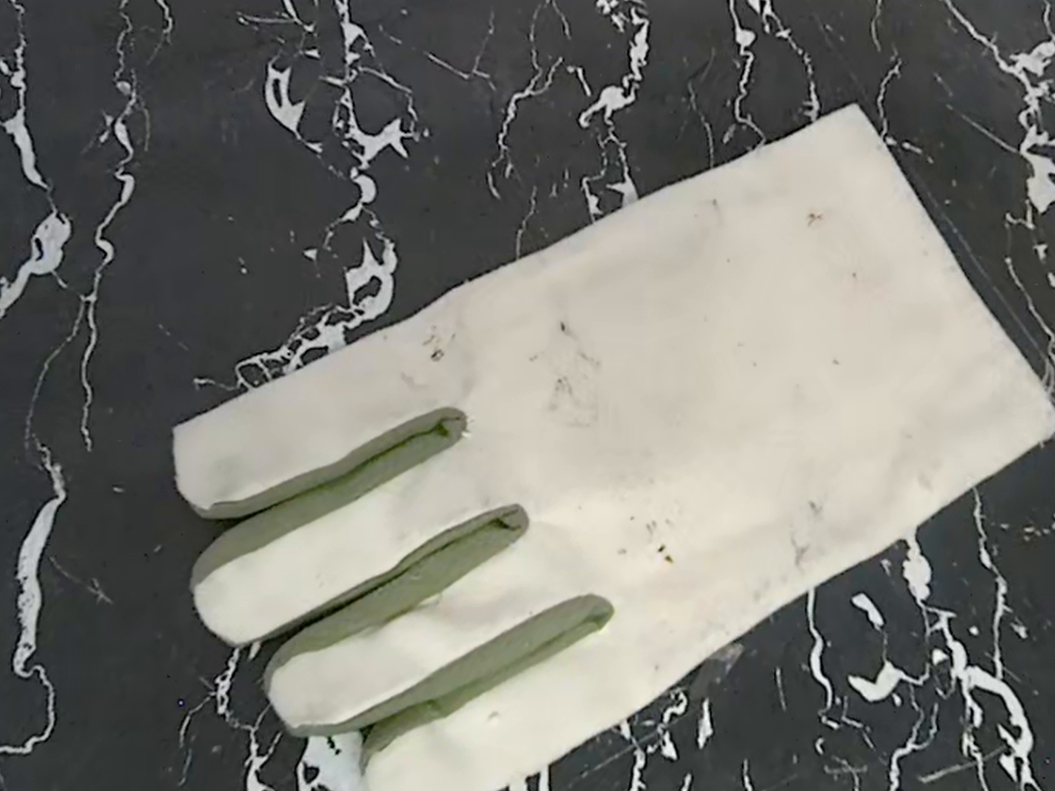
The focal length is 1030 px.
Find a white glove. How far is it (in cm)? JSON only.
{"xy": [658, 423], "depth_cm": 32.3}
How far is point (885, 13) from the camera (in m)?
0.394
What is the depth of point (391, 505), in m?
0.307
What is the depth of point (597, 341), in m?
0.329
